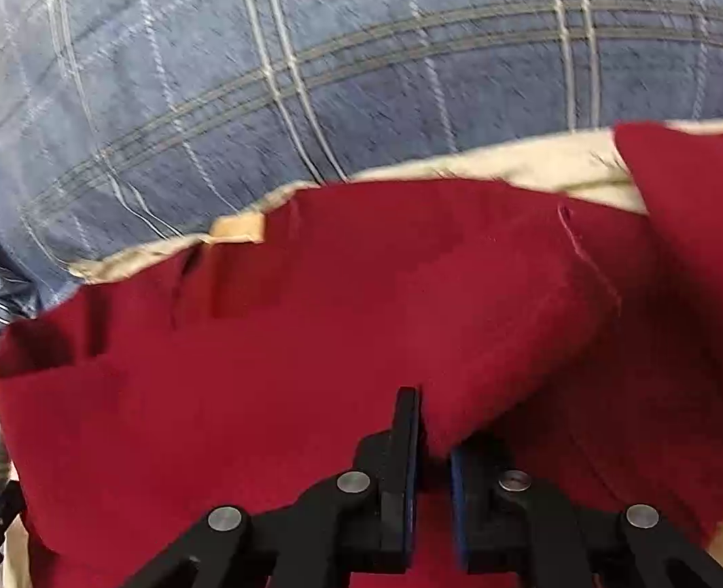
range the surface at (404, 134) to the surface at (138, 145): 0.176 m
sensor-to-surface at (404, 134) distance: 0.220 m
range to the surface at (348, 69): 0.197 m
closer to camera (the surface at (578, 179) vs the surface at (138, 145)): the surface at (578, 179)
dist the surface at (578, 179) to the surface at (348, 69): 0.131 m
